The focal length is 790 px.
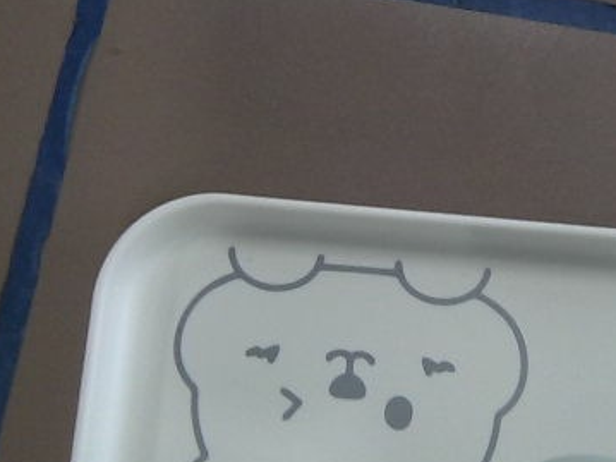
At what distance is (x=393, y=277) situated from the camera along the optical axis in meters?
0.235

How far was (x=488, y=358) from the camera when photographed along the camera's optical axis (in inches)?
9.06

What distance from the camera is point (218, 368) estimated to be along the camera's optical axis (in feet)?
0.778

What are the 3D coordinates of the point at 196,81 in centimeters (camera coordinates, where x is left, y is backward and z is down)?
(3.4, -25.0, -4.6)

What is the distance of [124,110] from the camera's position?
9.90 inches

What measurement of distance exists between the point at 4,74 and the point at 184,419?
0.120m

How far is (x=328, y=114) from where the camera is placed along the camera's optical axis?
0.802 feet

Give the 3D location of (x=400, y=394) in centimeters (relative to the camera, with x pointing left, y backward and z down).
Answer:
(-2.7, -23.2, 4.8)

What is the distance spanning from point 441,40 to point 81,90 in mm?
113

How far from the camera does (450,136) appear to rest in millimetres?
240

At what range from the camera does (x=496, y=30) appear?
0.795 feet

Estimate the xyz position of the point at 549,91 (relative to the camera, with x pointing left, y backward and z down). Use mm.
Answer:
(-75, -238, -43)

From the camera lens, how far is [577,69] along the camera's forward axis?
23.8 cm

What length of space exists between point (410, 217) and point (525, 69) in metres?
0.060

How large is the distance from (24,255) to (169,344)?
0.172 ft

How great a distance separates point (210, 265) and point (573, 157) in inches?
4.51

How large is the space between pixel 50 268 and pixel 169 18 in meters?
0.085

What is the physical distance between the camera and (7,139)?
0.254m
